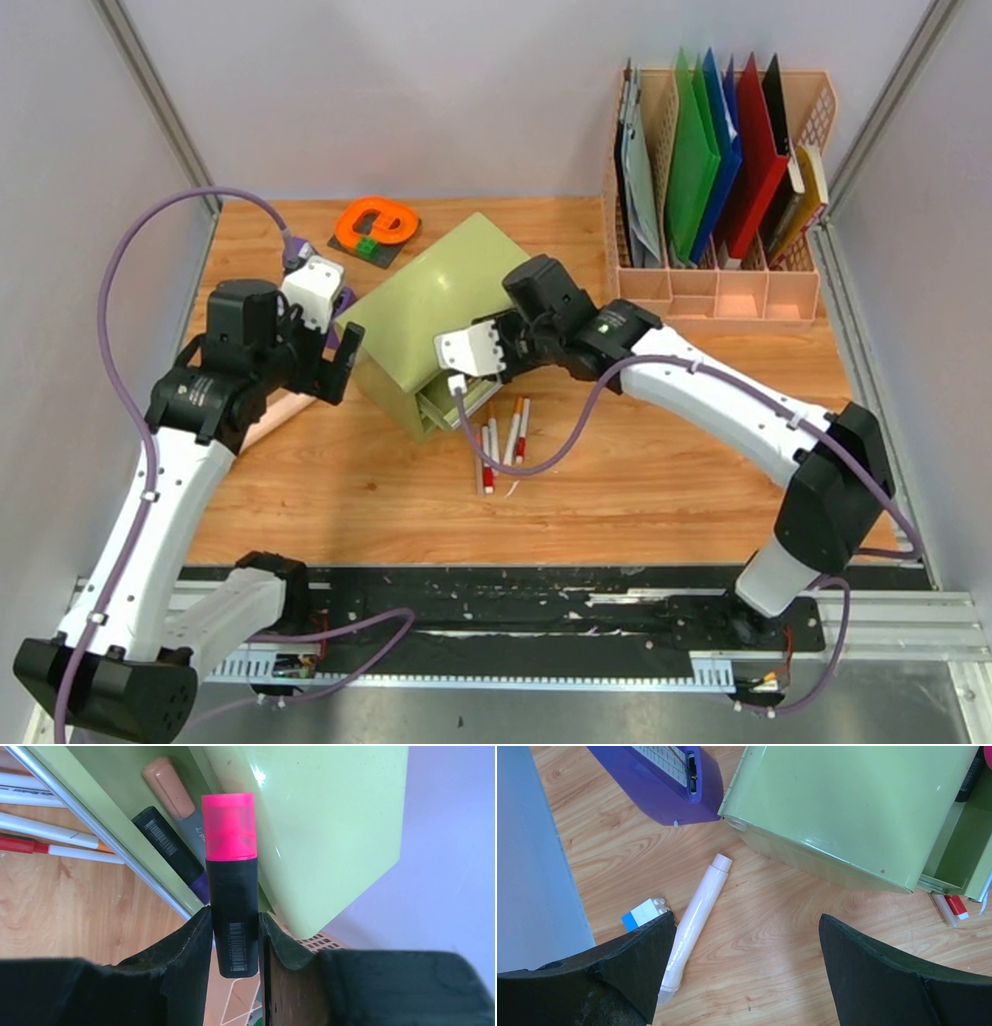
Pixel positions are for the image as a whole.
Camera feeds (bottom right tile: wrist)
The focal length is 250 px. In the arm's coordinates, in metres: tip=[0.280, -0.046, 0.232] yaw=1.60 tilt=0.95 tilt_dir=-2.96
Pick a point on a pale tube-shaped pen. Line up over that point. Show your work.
Pale tube-shaped pen: pixel (695, 921)
Where the gripper would land: (778, 907)
Offset right in the image: about -0.116 m
Offset up in the image: about -0.021 m
Image right, in the arm's axes = (cos(yaw), sin(yaw)) = (cos(1.60), sin(1.60)) = (-0.029, 1.000)
Image up, in the arm's axes = (-sin(yaw), cos(yaw)) = (-1.000, -0.029)
Move = offset right * image right + offset up * image up = -0.116 * (-0.029, 1.000) + (-0.021) * (-1.000, -0.029) = (0.024, -0.115) m
New position = tip + move = (0.280, -0.046) + (0.024, -0.115) = (0.304, -0.161) m
Length of the move = sqrt(0.024^2 + (-0.115)^2) = 0.117 m
Lined up already (within 0.02 m)? 0.117 >= 0.02, so no
